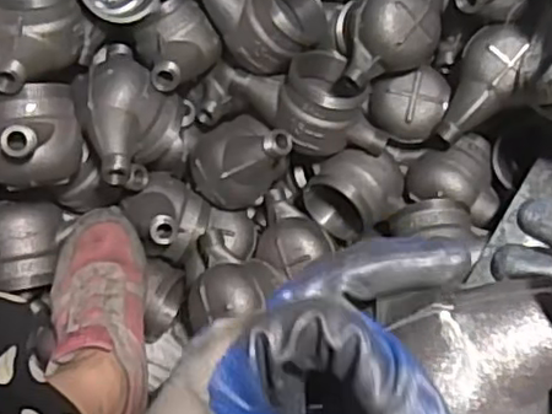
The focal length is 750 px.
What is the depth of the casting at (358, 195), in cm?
75.4
